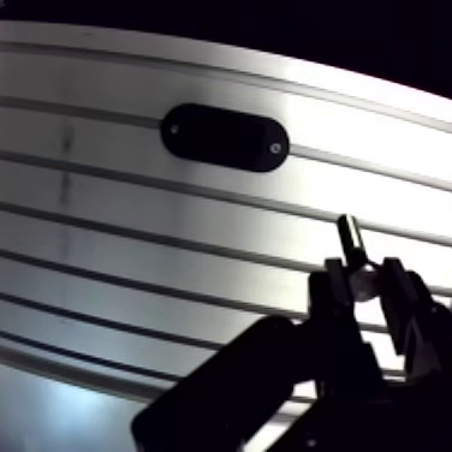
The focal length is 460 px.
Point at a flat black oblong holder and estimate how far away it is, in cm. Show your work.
Position in the image: (224, 136)
Endpoints: (159, 125), (290, 150)
Size in the image = √((290 − 159)² + (150 − 125)²) = 133 px
True size ≈ 10.7 cm
Depth = focal length × true size / size in the image = 460 × 10.7 / 133 = 37.0 cm
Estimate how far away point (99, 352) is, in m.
0.435
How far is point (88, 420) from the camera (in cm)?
45.0
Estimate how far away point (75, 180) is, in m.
0.376
